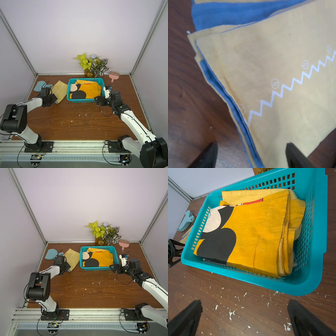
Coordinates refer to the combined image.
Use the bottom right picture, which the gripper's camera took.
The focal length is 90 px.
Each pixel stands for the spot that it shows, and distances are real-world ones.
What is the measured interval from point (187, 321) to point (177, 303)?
41.4cm

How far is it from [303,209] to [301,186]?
0.062m

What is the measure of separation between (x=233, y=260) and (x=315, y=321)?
0.182 metres

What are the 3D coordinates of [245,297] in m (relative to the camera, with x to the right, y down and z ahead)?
(-0.021, 0.121, 0.266)

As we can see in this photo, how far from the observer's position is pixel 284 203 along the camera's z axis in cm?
24.4

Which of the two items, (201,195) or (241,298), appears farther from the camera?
(201,195)

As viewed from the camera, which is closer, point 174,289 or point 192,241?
point 192,241

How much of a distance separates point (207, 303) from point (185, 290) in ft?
0.449

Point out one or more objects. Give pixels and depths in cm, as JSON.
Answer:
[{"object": "basket", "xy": [262, 283], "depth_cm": 16.5}]

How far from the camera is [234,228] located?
0.278 metres

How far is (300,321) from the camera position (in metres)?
0.083

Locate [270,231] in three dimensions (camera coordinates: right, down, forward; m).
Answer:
(0.041, -0.044, 0.222)

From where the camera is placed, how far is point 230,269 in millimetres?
224

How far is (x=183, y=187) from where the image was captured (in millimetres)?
568

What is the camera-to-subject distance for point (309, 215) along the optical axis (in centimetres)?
19.6

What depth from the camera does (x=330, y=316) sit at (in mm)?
202

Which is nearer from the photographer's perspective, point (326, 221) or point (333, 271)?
point (326, 221)

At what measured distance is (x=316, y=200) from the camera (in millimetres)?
180
